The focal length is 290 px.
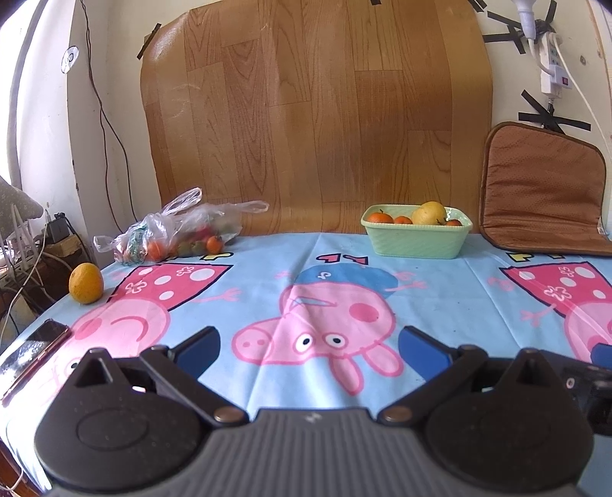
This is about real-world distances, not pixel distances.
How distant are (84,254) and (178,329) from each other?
0.484 meters

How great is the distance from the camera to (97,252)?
1.842 feet

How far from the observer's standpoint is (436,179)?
0.513 meters

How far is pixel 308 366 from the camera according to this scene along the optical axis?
0.220 m

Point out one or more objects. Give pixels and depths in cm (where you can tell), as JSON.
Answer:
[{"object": "phone", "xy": [33, 350]}, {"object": "pale green basket", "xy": [415, 239], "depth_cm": 38.6}, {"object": "bench", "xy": [268, 268], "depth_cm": 40.7}, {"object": "loose orange", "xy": [85, 283], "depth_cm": 32.6}, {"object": "larger yellow fruit", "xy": [429, 213], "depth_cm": 43.2}]

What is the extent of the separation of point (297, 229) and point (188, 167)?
301 millimetres

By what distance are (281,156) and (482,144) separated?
41.2 centimetres

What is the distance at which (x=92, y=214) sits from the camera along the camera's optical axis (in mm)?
560

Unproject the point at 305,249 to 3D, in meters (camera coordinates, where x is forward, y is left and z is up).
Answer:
(0.464, 0.013, 0.021)

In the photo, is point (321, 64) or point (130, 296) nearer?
point (130, 296)

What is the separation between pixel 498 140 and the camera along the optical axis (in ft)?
1.426

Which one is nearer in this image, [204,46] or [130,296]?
[130,296]

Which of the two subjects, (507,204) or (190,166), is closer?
(507,204)

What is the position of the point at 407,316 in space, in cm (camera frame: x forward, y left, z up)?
(27.3, -9.5, -5.4)

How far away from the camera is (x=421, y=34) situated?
37.6 cm

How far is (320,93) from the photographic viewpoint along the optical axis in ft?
1.544

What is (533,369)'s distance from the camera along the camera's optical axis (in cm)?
6.9

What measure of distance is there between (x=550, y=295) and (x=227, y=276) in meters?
0.435
